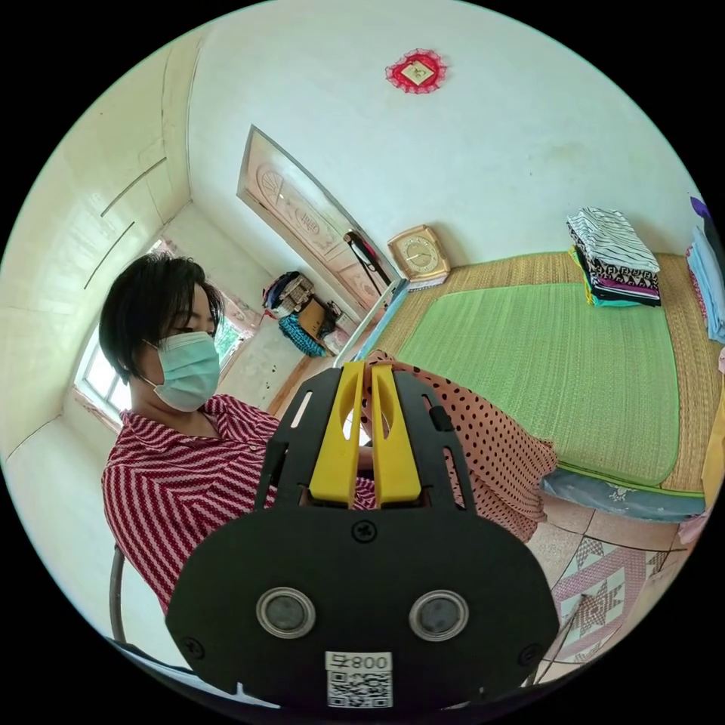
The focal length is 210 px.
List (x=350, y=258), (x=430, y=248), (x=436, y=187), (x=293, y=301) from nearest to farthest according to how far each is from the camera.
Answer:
1. (x=436, y=187)
2. (x=430, y=248)
3. (x=350, y=258)
4. (x=293, y=301)

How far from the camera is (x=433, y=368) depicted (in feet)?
2.962

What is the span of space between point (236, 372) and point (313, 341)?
50.06 inches

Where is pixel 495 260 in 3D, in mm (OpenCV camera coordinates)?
(772, -643, 1000)

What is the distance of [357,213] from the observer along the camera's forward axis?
1.241m

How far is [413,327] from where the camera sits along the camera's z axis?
1.179 meters

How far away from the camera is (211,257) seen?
2296 mm

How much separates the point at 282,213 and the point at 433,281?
1647 millimetres

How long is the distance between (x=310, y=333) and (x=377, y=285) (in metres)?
1.269

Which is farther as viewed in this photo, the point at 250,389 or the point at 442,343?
the point at 250,389

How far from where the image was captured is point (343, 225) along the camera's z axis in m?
1.422

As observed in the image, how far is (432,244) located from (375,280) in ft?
2.080

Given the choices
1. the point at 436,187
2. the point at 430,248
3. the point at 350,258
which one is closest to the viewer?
the point at 436,187

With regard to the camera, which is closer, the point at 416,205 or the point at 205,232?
the point at 416,205

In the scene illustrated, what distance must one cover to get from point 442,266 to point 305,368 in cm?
263.7

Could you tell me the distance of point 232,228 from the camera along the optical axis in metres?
2.167

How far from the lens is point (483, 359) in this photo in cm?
75.1

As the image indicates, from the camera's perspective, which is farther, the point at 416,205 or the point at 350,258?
the point at 350,258

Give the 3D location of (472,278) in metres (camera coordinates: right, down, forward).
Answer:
(0.637, -0.535, 1.073)

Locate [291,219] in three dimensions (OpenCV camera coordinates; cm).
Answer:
(-69.7, -146.9, 169.8)

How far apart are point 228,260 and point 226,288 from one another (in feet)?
1.349

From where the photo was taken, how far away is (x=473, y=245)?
3.305 feet

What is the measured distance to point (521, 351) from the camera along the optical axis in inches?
25.45
